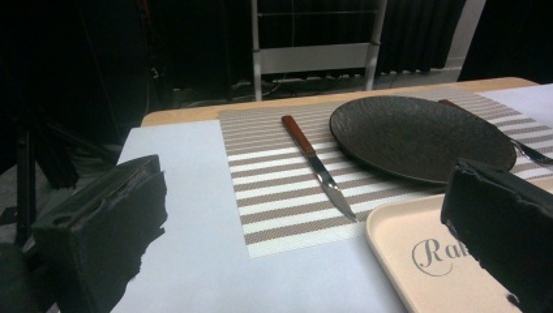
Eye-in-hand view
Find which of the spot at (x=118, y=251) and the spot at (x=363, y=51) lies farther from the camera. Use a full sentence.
In terms of distance to the camera, between the spot at (x=118, y=251) and the spot at (x=363, y=51) the larger belongs to the spot at (x=363, y=51).

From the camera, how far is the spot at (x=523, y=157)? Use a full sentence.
The photo places the spot at (x=523, y=157) at a depth of 34 centimeters.

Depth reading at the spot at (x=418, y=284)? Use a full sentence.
The estimated depth of the spot at (x=418, y=284) from the camera is 20 centimeters.

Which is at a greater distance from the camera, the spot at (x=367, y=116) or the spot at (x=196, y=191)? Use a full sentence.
Of the spot at (x=367, y=116) and the spot at (x=196, y=191), the camera is farther from the spot at (x=367, y=116).

